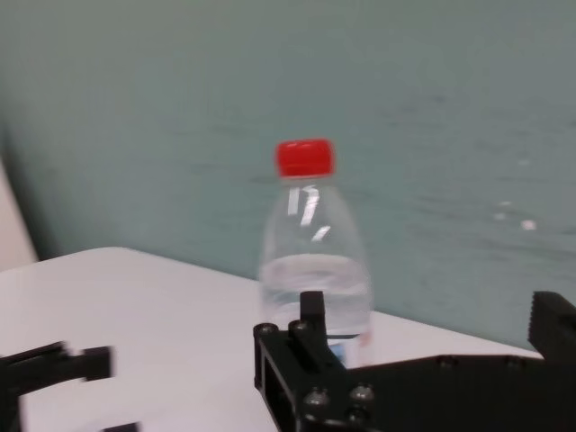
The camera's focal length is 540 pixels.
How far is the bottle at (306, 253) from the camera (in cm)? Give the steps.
True size ≈ 5.8 cm
Opposite edges: (260, 260), (362, 246)
Size in pixels = √((362 − 260)² + (260 − 246)²) = 103 px
Depth = focal length × true size ÷ size in pixels = 540 × 5.8 ÷ 103 = 30.4 cm
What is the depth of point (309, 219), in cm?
29.1
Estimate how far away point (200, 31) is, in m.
0.730
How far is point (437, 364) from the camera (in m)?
0.121
